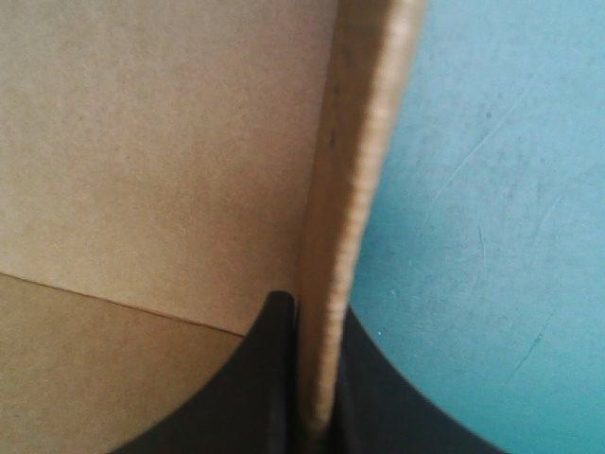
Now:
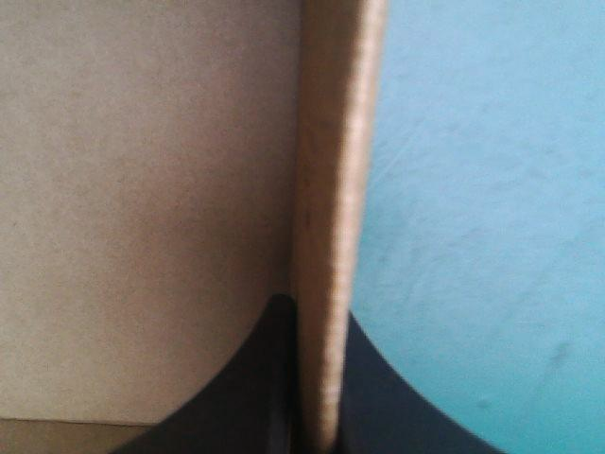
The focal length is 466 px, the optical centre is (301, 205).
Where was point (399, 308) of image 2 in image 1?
[558, 238]
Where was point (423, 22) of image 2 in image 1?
out of view
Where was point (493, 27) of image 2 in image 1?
out of view
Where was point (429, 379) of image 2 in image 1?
[589, 310]
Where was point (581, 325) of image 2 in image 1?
out of view
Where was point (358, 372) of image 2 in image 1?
on the gripper
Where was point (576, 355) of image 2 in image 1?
out of view
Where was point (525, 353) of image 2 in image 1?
out of view
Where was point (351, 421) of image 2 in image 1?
on the gripper
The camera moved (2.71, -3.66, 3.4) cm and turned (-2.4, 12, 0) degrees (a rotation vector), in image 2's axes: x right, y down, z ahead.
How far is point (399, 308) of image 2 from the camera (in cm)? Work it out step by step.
Match in image 1: (558, 238)
Lens distortion: small
Corrected for the turn = (558, 238) rotated by (2.4, -12, 0) degrees = (442, 216)
Shift in y = 216 - 308 = -92 px
Pixels from centre = 216 - 205 = 11 px
Depth = (focal length * move down - pixels from centre * move ahead) / shift = (466 * (-3.66) - 11 * 3.4) / (-92) = (-1705.56 - 37.4) / (-92) = -1742.96 / (-92) = 18.9 cm
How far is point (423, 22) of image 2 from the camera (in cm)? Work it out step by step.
Match in image 1: out of view, so can't triangulate
Depth by eye: about 16.4 cm
